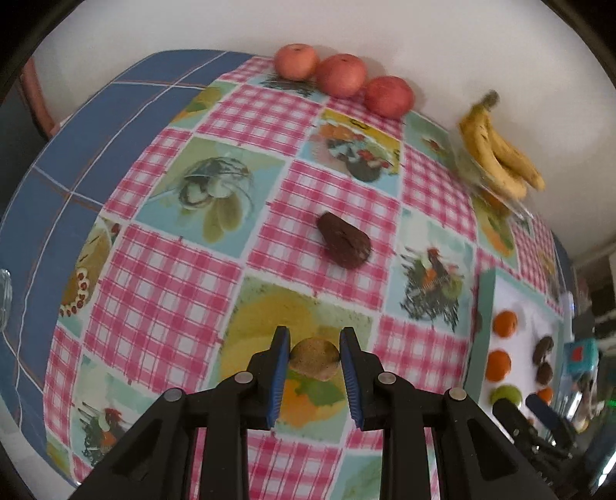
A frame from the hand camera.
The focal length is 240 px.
What is the distance between the small orange located at 499,362 and the dark wrinkled fruit located at 349,249, measured point to point? (Unit: inches)
8.2
Let's figure out how wide the dark wrinkled fruit located at 349,249 is. (Unit: inches)
1.2
Work out how far the small orange located at 499,362 is from the camera's viewpoint. (Unit: inches)
7.1
The dark wrinkled fruit located at 349,249 is how far from the camera? (Unit: inches)
7.1
